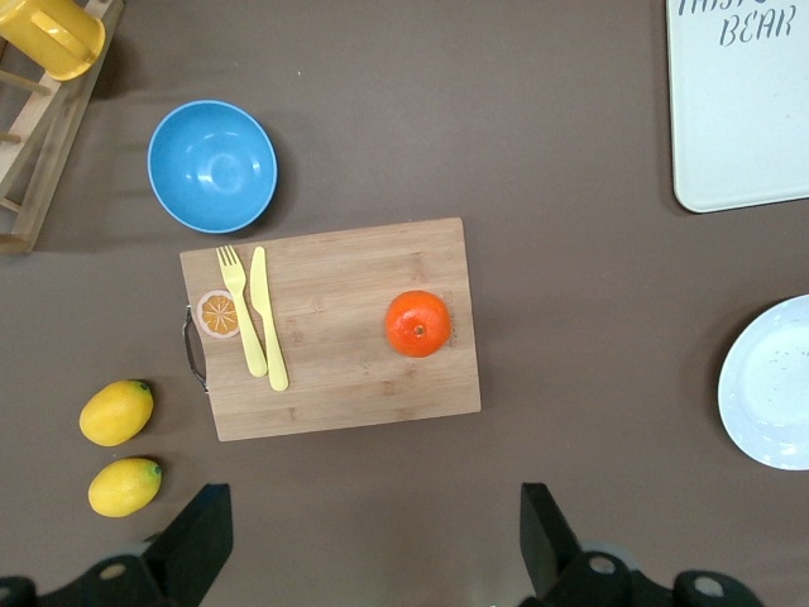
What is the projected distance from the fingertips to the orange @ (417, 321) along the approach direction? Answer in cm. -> Estimated 36.0 centimetres.
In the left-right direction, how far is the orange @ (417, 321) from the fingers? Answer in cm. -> Close to 1.9 centimetres right.
